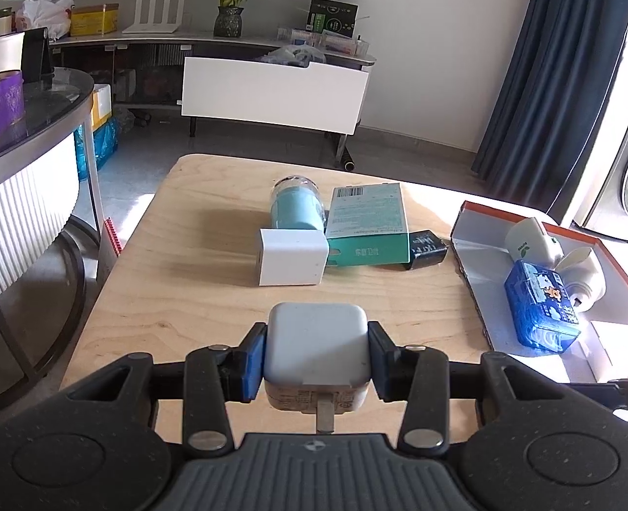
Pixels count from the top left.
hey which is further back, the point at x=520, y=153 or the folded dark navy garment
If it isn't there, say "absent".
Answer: absent
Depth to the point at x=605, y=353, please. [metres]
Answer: 0.242 metres
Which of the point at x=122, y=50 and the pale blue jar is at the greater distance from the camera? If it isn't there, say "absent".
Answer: The point at x=122, y=50
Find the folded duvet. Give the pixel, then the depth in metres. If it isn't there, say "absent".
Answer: absent
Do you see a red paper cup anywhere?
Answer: No
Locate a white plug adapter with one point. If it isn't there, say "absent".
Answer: x=318, y=348
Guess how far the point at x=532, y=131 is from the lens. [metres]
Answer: 1.205 metres
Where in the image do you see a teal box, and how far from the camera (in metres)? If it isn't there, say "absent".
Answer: x=368, y=224, 0.303 metres
